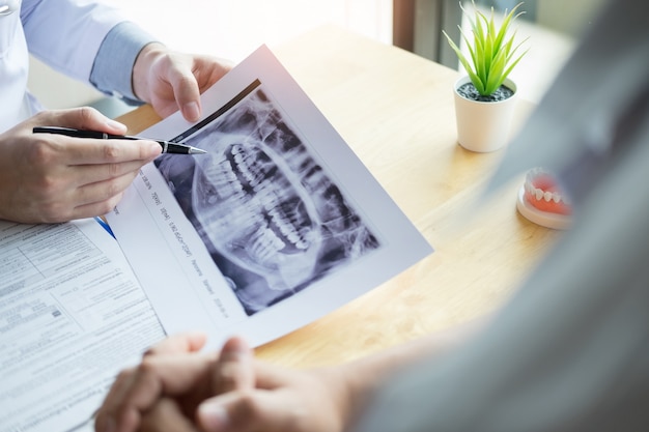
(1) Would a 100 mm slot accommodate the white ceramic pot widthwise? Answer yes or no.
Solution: yes
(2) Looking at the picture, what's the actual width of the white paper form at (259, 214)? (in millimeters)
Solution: 249
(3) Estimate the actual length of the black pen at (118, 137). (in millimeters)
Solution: 159
